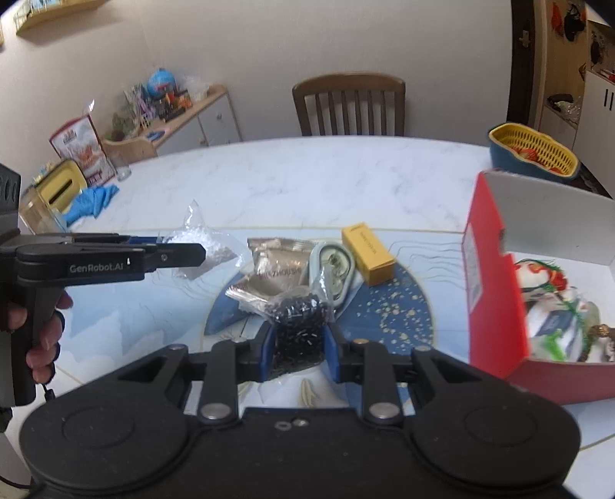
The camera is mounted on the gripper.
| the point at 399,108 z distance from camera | 972 mm |
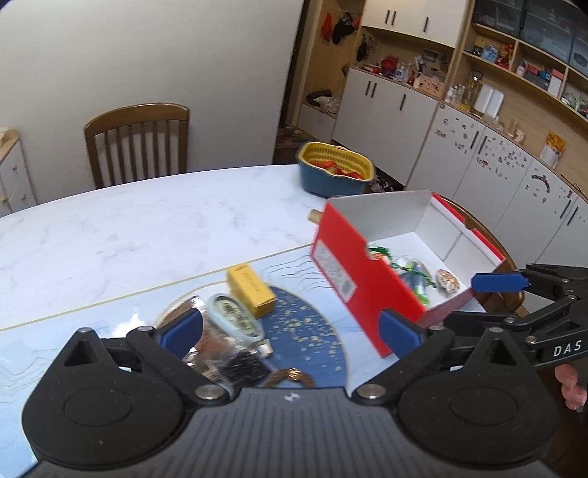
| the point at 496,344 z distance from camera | 70 mm |
